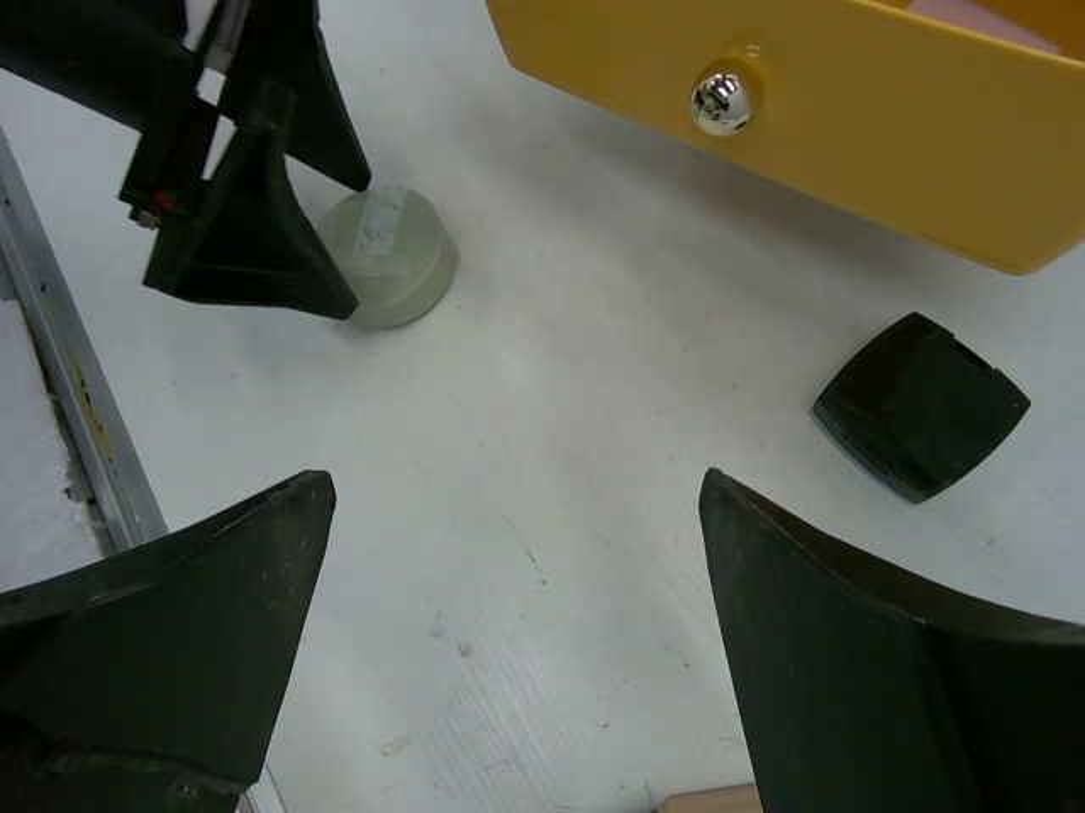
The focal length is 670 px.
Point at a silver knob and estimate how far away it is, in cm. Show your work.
Position in the image: (721, 105)
Edge pixels: (705, 79), (736, 131)
Size in the image = sqrt((736 - 705)^2 + (131 - 79)^2) = 61 px
True size ≈ 1.9 cm
Distance from the camera = focal length * true size / size in the image = 670 * 1.9 / 61 = 20.9 cm
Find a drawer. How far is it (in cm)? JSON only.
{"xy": [936, 127], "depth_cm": 18.7}
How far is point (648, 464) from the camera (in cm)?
31.8
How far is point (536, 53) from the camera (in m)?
0.264
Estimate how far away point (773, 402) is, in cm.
31.6
